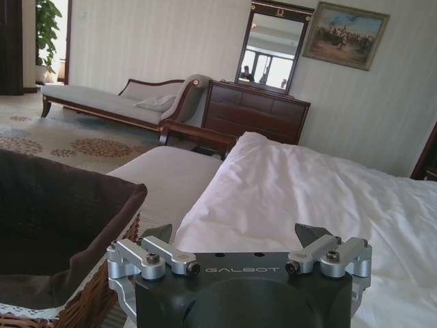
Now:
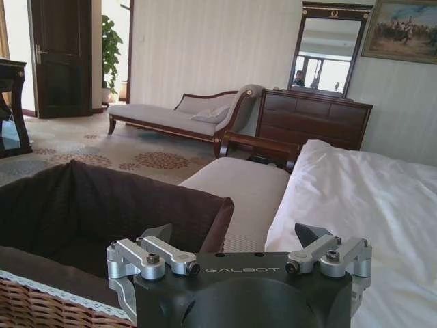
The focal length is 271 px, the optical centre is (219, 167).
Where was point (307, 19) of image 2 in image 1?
[255, 14]
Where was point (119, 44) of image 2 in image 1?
[57, 18]
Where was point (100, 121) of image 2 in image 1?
[32, 102]
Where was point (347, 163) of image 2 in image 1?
[277, 155]
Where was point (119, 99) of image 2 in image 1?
[58, 79]
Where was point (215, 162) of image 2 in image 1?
[152, 151]
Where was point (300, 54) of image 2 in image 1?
[248, 48]
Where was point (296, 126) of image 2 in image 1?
[241, 118]
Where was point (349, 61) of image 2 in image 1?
[292, 60]
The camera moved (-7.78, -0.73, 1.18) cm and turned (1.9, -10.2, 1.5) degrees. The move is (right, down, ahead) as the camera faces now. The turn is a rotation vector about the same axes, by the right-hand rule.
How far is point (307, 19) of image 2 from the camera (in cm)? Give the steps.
In image 1: (255, 14)
Lens distortion: small
Without the rotation = (255, 14) rotated by (-1.9, 10.2, -1.5) degrees = (301, 18)
Disparity in x = 301 - 307 = -6 px, too small to triangulate
Depth ~ 309.9 cm
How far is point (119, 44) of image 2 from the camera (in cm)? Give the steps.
In image 1: (57, 18)
Lens distortion: small
Without the rotation = (57, 18) rotated by (-1.9, 10.2, -1.5) degrees = (116, 44)
Disparity in x = 116 - 119 = -3 px, too small to triangulate
Depth ~ 490.9 cm
